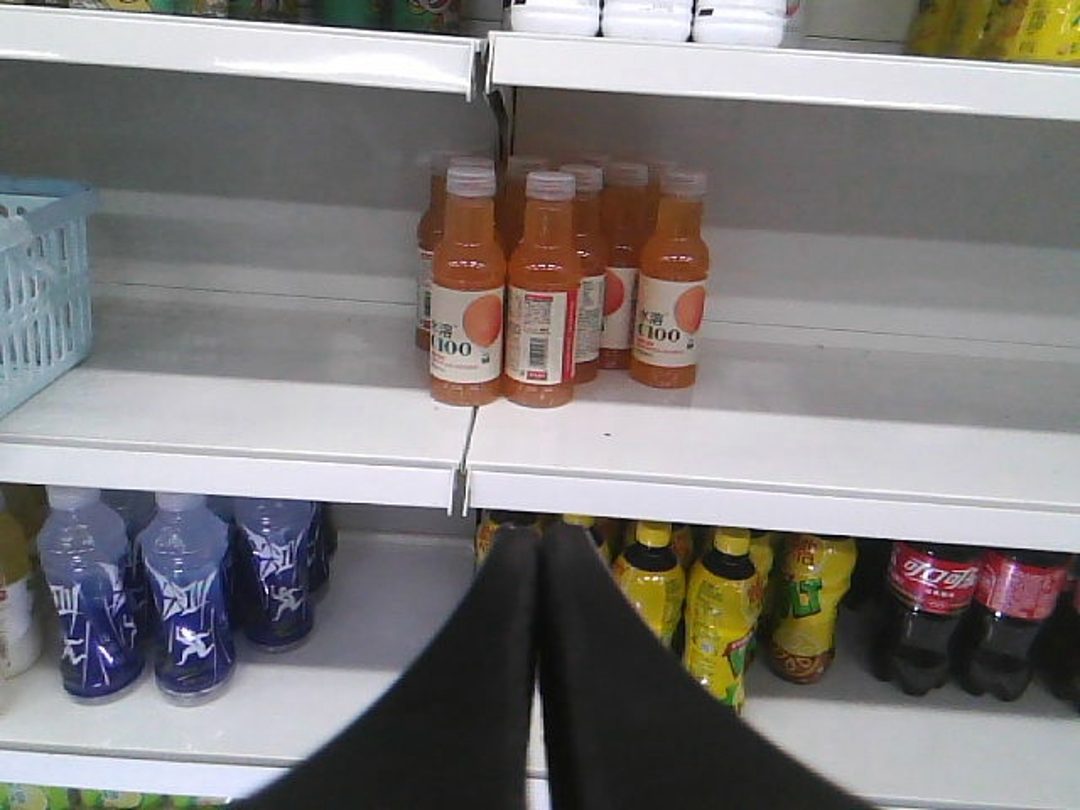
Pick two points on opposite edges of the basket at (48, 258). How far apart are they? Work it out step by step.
True span ≈ 18.2 cm
Endpoints: (48, 179), (48, 383)
Span in pixels = 383 - 179 = 204 px
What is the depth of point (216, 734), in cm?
75.0
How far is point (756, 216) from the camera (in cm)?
89.3
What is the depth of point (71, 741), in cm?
73.0
